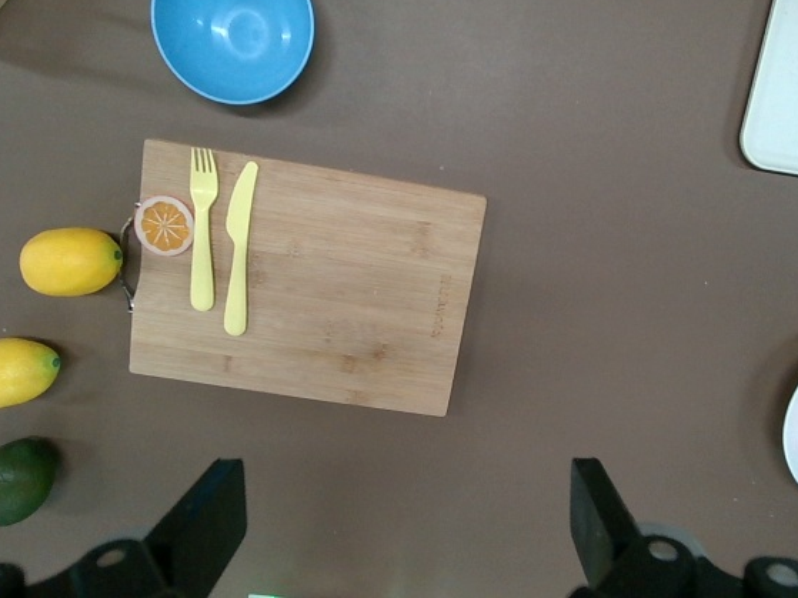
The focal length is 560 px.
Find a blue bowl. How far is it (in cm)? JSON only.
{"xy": [231, 9], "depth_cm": 49.4}
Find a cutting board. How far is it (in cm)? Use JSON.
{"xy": [361, 261], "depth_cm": 55.0}
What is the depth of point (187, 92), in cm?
52.1
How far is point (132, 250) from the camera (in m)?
0.545
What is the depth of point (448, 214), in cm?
54.5
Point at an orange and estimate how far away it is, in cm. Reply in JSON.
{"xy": [164, 226], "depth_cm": 52.9}
